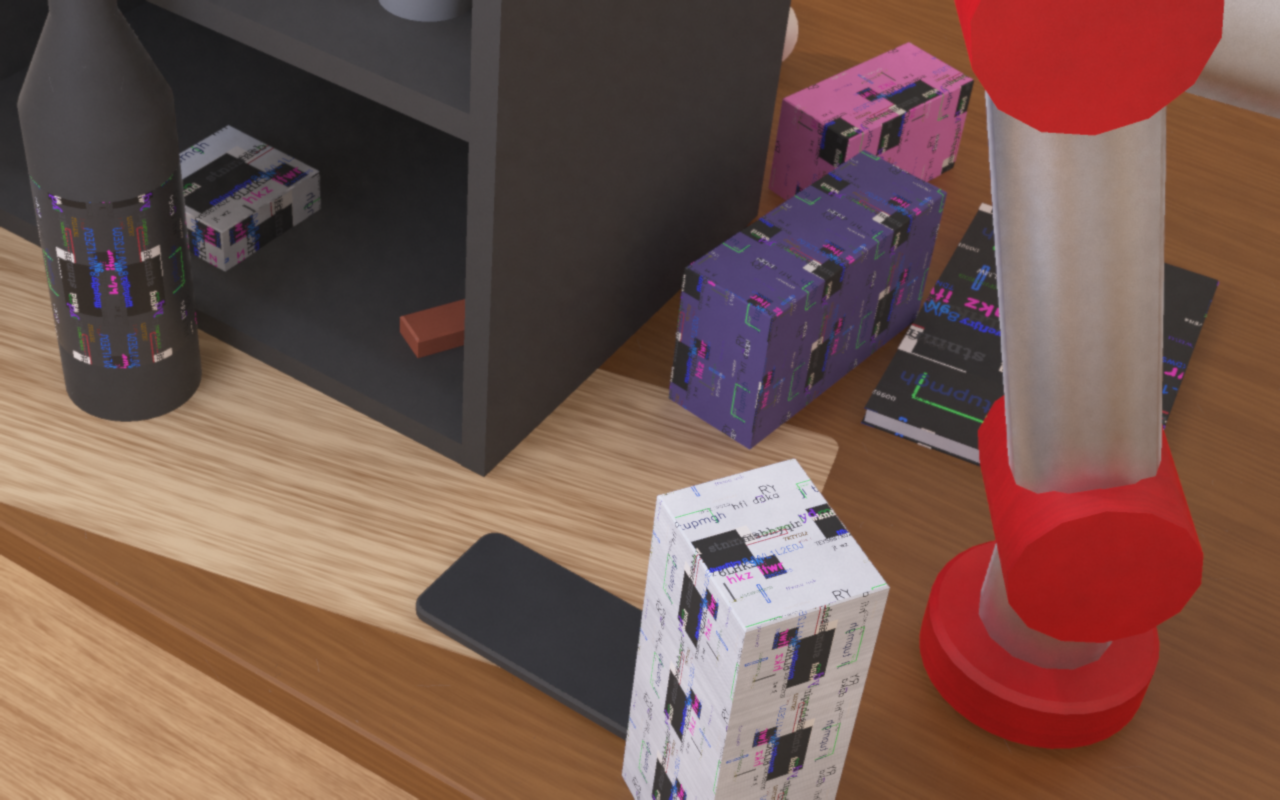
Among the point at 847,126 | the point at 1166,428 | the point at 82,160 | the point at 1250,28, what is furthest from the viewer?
the point at 847,126

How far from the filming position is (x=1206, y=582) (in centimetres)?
98.6

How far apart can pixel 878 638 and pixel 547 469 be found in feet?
0.680

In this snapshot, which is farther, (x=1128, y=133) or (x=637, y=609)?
(x=637, y=609)

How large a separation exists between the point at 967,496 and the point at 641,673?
29.6 centimetres

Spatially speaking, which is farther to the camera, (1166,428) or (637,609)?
(1166,428)

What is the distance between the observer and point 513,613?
916mm

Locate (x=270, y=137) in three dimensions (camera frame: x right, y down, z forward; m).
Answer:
(-0.245, -0.174, 1.197)

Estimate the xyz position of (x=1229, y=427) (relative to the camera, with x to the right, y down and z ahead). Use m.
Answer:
(0.354, 0.017, 1.084)

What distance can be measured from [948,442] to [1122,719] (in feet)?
0.690

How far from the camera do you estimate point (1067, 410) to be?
772 millimetres

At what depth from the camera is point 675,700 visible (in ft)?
2.519

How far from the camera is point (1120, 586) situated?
0.823m

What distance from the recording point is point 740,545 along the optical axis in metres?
0.715

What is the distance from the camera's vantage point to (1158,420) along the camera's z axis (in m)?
0.802

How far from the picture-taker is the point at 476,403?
0.966m

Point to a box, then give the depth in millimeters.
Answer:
(803, 296), 985 millimeters

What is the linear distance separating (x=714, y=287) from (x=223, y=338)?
0.974 ft
